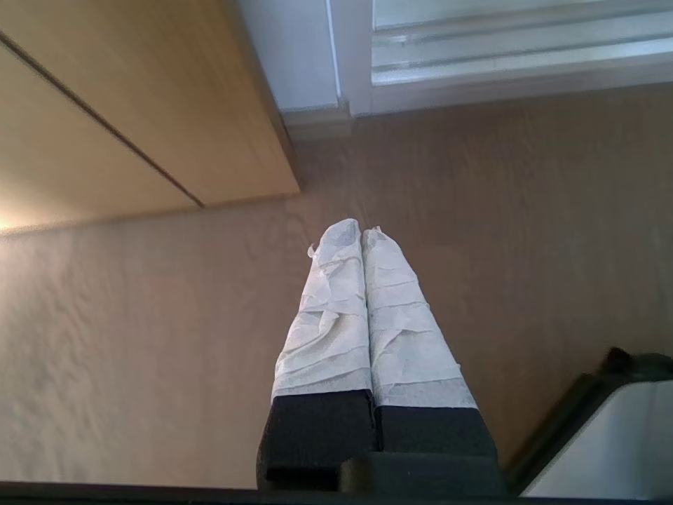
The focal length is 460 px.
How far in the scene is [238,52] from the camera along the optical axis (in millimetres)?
370

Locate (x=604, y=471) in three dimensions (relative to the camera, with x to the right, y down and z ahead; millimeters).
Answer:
(233, 191, 408)

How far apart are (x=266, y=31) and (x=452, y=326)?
468mm

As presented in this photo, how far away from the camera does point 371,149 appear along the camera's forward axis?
0.741 metres

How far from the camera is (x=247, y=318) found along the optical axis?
0.692 meters

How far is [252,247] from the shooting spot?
71.6 cm

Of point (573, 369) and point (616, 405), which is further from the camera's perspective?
point (573, 369)

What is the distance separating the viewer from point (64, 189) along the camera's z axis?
0.582 metres

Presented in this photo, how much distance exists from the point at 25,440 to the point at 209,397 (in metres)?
0.303

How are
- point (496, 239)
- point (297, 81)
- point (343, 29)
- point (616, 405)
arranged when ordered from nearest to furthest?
point (616, 405), point (343, 29), point (297, 81), point (496, 239)

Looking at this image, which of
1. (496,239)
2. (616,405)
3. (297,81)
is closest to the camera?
(616,405)

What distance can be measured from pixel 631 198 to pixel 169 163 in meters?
0.663

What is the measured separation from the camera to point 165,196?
647 mm

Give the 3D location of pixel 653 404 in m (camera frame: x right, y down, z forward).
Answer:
(0.274, 0.132, 0.411)

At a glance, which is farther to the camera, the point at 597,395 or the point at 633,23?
the point at 633,23

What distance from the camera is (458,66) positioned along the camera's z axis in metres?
0.683

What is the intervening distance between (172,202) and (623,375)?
1.948 feet

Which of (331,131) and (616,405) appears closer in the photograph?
(616,405)

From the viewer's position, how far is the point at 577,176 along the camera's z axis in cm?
71.8

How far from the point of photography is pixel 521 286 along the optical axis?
69.0 centimetres

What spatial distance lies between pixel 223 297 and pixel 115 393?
217 millimetres

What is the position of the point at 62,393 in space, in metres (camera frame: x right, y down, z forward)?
(-0.421, 0.216, 0.677)

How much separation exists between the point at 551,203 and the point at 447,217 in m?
0.156
